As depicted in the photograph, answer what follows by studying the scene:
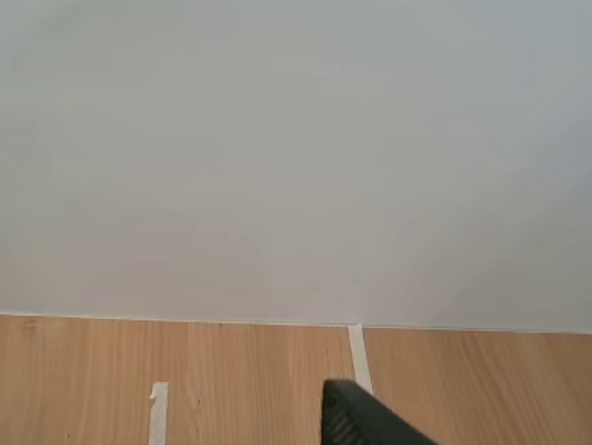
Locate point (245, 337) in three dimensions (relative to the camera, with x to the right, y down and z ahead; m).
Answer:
(-0.044, 0.098, 0.502)

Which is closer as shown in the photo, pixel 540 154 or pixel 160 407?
pixel 540 154

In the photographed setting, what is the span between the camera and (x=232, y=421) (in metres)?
0.448

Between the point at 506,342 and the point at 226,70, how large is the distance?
0.362 metres

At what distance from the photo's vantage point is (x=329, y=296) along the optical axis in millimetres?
492

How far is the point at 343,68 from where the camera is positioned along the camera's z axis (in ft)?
1.090

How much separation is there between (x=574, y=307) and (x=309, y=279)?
232 millimetres

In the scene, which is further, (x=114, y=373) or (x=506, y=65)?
(x=114, y=373)

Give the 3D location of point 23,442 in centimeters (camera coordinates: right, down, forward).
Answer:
(-19.8, 16.1, 40.8)

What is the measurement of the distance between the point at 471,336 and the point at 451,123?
0.240 m

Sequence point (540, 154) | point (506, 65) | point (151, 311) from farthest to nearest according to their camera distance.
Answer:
point (151, 311)
point (540, 154)
point (506, 65)

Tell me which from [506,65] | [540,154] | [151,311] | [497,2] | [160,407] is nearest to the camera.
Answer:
[497,2]

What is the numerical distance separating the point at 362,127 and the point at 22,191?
0.731 feet

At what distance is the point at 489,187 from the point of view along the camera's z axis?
41.4 cm

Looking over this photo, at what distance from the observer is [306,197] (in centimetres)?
40.6

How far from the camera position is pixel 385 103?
0.353 metres

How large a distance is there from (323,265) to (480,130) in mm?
153

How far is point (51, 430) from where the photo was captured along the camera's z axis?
16.47 inches

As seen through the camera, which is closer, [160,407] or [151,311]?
[160,407]

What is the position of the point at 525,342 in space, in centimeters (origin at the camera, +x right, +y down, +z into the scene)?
(19.9, 10.6, 54.4)

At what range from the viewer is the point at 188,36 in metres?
0.308

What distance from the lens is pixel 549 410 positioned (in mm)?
500

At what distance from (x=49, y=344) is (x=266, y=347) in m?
0.179
